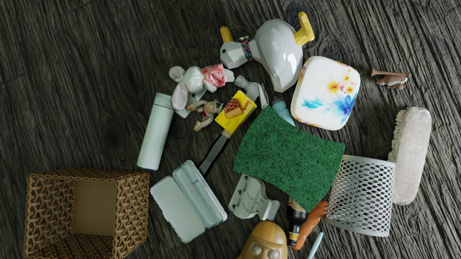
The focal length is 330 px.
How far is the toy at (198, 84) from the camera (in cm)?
96.1
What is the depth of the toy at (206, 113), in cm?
96.3
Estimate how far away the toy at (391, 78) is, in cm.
91.5
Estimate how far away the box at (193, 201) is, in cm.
98.5
